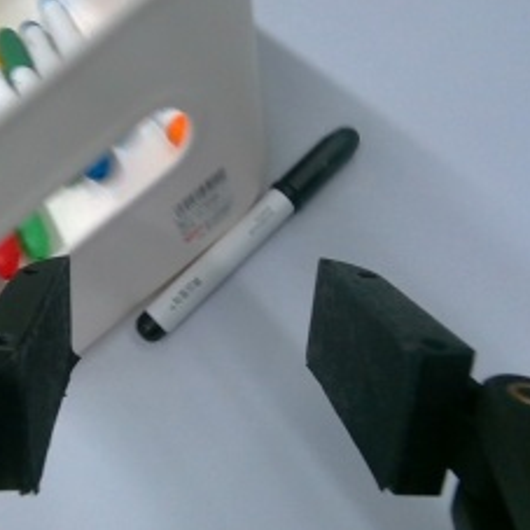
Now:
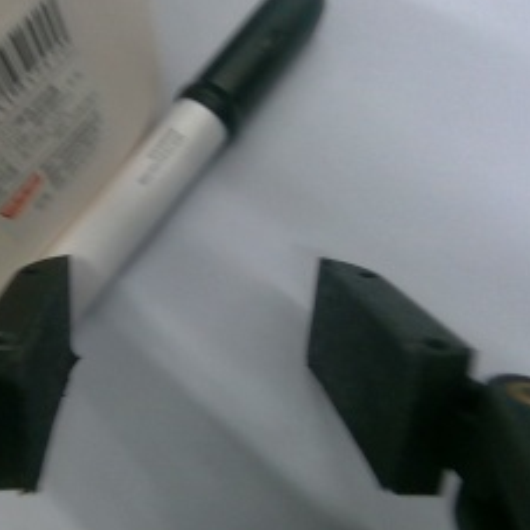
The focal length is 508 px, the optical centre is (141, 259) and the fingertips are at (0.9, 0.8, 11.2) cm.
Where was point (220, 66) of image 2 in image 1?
[294, 174]
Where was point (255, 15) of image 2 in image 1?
[316, 147]
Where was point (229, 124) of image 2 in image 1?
[295, 205]
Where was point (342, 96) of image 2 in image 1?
[359, 196]
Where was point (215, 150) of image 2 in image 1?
[286, 218]
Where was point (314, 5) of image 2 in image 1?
[351, 144]
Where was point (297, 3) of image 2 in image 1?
[342, 142]
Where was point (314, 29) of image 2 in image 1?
[349, 158]
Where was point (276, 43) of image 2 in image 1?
[328, 164]
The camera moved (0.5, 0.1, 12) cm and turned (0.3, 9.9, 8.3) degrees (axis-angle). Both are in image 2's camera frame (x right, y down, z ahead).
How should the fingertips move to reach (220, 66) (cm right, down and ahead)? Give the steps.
Same point in image 1: (294, 174)
Lens distortion: small
With the camera's turn undone = (294, 174) rotated by (-0.3, -9.9, -8.3) degrees = (189, 165)
Shift in y = 165 - 66 = 99 px
Pixels from centre = 165 - 259 = -94 px
Depth = (focal length * move down - pixels from centre * move ahead) / shift = (508 * 0.1 - (-94) * 12) / 99 = (50.8 - (-1128)) / 99 = 1178.8 / 99 = 11.9 cm
Right of the camera = (x - centre x) * depth / focal length = (220 - 141) * 11.9 / 508 = 1.9 cm
Down from the camera = (y - centre y) * depth / focal length = (66 - 259) * 11.9 / 508 = -4.5 cm
Offset = (right, down, depth) - fingertips = (1.9, -4.5, 11.9) - (0.9, 0.8, 11.2) = (1.0, -5.3, 0.7) cm
Would the fingertips close on that exact spot? no
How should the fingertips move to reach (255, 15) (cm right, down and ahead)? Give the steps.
Same point in image 1: (316, 147)
Lens distortion: small
With the camera's turn undone = (316, 147) rotated by (-0.3, -9.9, -8.3) degrees = (206, 137)
Shift in y = 137 - 15 = 122 px
Pixels from centre = 137 - 259 = -122 px
Depth = (focal length * move down - pixels from centre * move ahead) / shift = (508 * 0.1 - (-122) * 12) / 122 = (50.8 - (-1464)) / 122 = 1514.8 / 122 = 12.4 cm
Right of the camera = (x - centre x) * depth / focal length = (255 - 141) * 12.4 / 508 = 2.8 cm
Down from the camera = (y - centre y) * depth / focal length = (15 - 259) * 12.4 / 508 = -6.0 cm
Offset = (right, down, depth) - fingertips = (2.8, -6.0, 12.4) - (0.9, 0.8, 11.2) = (1.9, -6.8, 1.2) cm
Would the fingertips close on that exact spot? no
